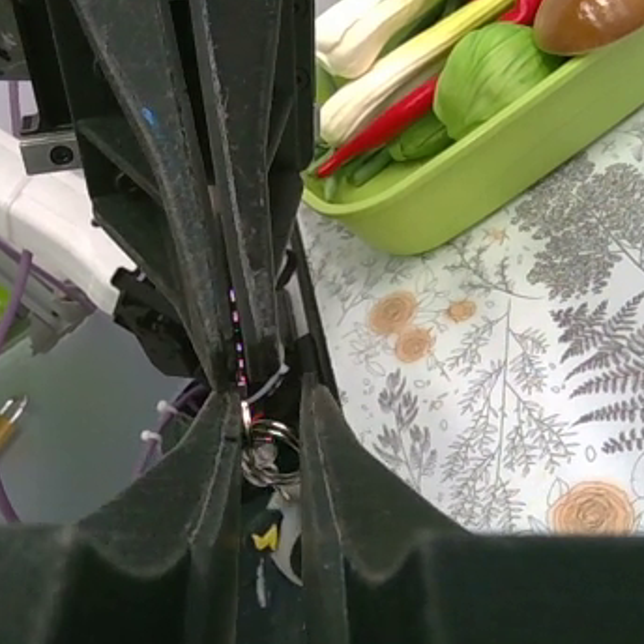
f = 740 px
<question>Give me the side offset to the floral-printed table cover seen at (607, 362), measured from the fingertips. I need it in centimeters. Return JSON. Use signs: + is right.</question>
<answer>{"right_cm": 18.0}</answer>
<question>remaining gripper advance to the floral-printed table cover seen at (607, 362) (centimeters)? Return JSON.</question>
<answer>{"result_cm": 15.5}</answer>
